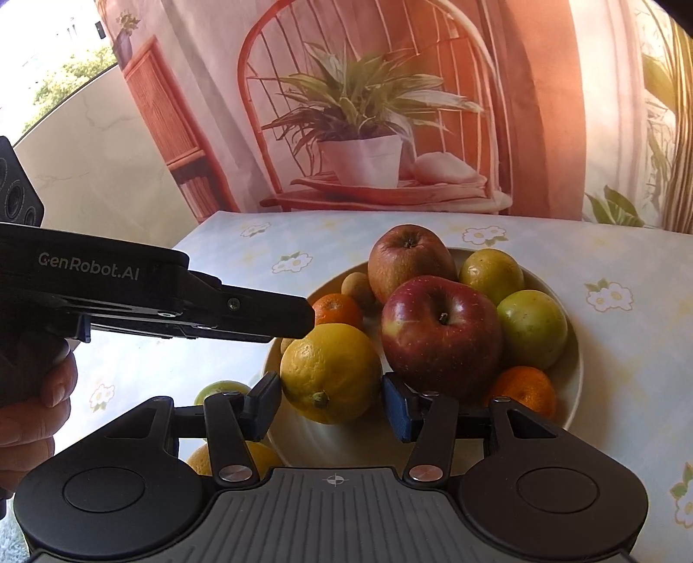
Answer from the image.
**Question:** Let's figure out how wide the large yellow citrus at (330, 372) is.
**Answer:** 4.2 centimeters.

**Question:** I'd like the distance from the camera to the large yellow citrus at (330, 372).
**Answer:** 12.4 centimeters.

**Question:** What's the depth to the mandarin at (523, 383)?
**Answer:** 13.0 centimeters.

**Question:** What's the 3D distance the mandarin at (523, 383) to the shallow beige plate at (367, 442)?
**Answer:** 9.0 centimeters.

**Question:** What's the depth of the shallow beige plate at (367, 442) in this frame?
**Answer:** 17.0 centimeters.

